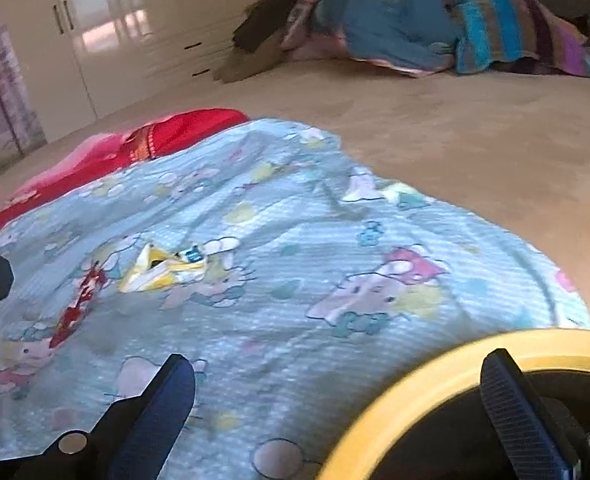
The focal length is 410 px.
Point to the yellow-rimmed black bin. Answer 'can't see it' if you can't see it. <466, 365>
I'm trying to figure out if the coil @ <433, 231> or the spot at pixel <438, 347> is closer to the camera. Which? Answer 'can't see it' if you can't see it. can't see it
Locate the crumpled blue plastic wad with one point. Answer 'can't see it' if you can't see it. can't see it
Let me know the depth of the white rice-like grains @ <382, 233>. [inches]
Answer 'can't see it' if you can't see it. can't see it
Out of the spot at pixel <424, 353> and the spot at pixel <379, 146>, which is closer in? the spot at pixel <424, 353>
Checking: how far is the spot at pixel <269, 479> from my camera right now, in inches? approximately 9 inches
